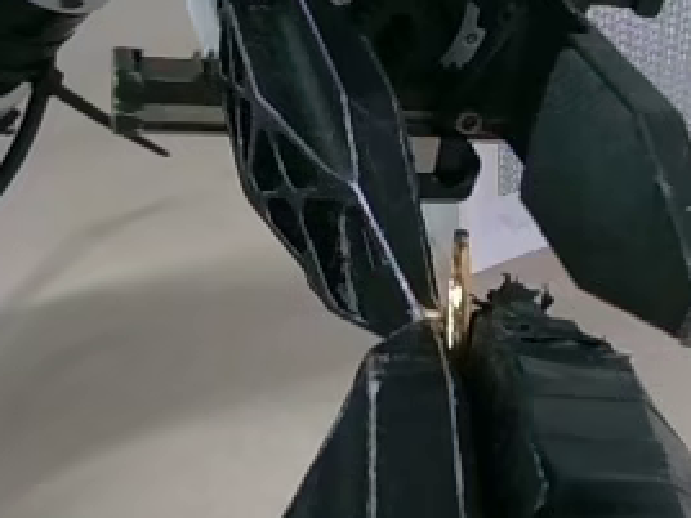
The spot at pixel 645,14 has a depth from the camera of 18.2 centimetres.
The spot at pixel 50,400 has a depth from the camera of 34.7 centimetres.
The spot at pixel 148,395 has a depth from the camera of 34.2 centimetres.
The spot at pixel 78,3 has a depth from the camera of 26.4 centimetres.
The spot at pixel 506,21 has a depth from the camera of 16.9 centimetres.
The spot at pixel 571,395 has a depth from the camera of 7.4 centimetres.
